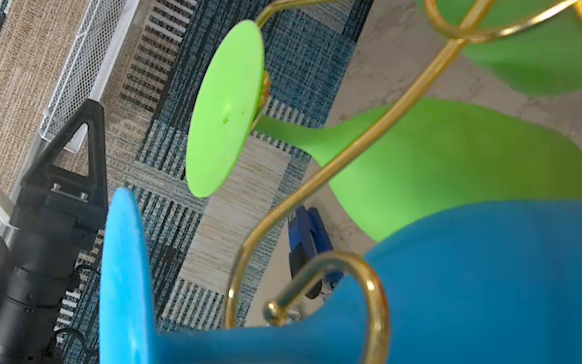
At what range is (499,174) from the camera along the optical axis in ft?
0.748

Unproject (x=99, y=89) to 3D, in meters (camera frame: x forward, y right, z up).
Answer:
(0.565, -0.256, 0.117)

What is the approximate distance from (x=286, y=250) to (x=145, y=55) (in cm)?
35.7

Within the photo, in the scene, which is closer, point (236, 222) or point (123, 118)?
point (123, 118)

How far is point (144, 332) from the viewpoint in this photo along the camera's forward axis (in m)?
0.079

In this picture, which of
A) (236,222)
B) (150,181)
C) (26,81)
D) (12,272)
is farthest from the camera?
(236,222)

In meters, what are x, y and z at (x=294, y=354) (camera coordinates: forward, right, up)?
(0.109, -0.001, -0.036)

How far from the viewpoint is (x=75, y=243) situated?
317 millimetres

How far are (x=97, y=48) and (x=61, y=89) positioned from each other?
7.6 centimetres

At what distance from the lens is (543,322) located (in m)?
0.122

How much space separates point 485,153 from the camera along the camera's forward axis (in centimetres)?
23.1

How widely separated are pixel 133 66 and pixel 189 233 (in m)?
0.273

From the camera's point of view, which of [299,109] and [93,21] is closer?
[93,21]

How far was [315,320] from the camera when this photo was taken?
0.117m

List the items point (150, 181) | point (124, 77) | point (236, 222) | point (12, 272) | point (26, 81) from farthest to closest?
point (236, 222), point (150, 181), point (124, 77), point (26, 81), point (12, 272)

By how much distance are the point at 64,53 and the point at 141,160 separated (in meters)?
0.196

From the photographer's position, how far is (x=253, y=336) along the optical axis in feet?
0.348

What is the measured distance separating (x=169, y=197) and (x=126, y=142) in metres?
0.112

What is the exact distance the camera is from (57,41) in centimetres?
59.0

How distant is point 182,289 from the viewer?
760 mm

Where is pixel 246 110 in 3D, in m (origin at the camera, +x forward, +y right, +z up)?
(0.177, -0.018, 0.026)

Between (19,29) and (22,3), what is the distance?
0.036m

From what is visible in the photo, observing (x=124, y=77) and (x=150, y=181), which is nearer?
(x=124, y=77)
